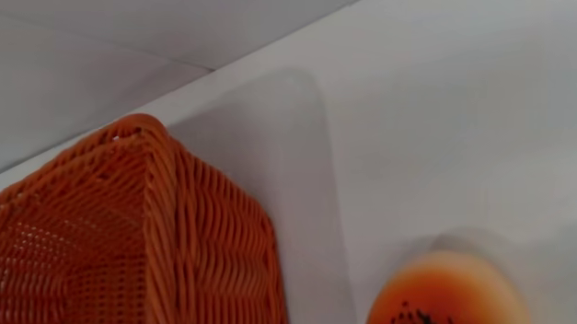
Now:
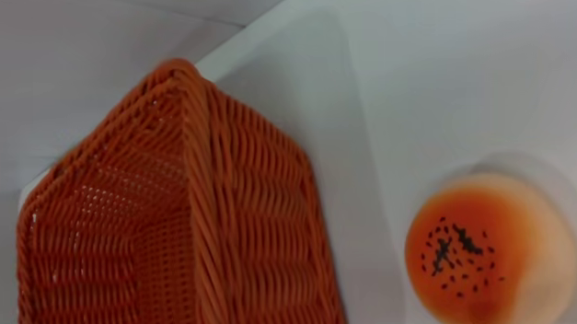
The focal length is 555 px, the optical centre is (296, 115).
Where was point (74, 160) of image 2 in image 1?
[12, 198]
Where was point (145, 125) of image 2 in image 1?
[99, 173]
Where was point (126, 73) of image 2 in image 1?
[78, 102]
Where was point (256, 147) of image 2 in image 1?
[221, 216]
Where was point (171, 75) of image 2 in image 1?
[136, 132]
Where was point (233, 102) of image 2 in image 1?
[201, 165]
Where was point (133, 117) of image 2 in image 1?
[87, 164]
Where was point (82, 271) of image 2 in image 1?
[7, 312]
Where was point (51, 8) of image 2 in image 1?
[5, 36]
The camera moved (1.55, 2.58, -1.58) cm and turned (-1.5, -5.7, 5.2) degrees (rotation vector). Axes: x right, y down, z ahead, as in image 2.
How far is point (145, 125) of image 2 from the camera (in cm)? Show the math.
In image 1: (99, 173)
Lens distortion: small
Without the rotation = (99, 173) rotated by (1.5, 5.7, -5.2) degrees = (165, 171)
Disparity in y = 171 - 125 = 46 px
Pixels from centre = 171 - 115 = 56 px
Depth = (focal length × move down - pixels from centre × move ahead) / disparity = (555 × 2.58 - 56 × (-1.58)) / 46 = (1431.9 - (-88.48)) / 46 = 1520.38 / 46 = 33.1 cm
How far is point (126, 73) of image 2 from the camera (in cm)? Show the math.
In image 1: (78, 102)
Lens distortion: small
Without the rotation = (78, 102) rotated by (1.5, 5.7, -5.2) degrees = (138, 105)
Disparity in y = 105 - 73 = 32 px
Pixels from centre = 105 - 115 = -10 px
Depth = (focal length × move down - pixels from centre × move ahead) / disparity = (555 × 2.58 - (-10) × (-1.58)) / 32 = (1431.9 - 15.8) / 32 = 1416.1 / 32 = 44.3 cm
